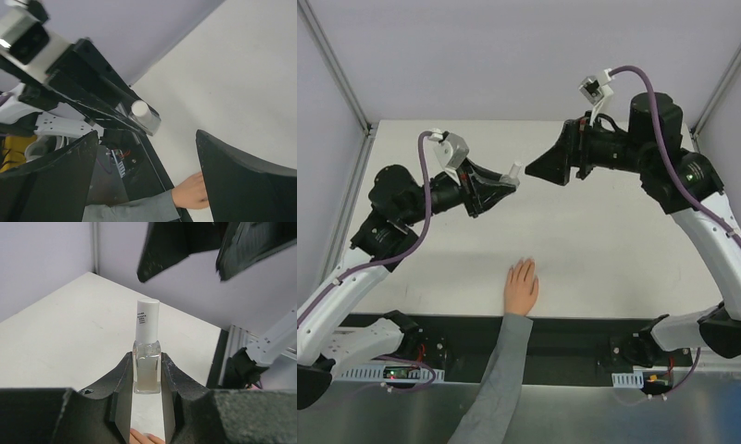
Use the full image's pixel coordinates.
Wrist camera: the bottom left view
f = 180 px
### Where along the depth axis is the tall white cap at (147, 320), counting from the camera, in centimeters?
About 12.7 cm

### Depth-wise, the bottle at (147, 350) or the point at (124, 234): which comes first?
The bottle at (147, 350)

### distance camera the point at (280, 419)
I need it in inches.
About 1.2 in

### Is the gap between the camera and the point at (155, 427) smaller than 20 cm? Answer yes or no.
No

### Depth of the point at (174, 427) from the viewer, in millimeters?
About 71 mm

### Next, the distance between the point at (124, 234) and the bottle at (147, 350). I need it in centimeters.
About 80.1 cm

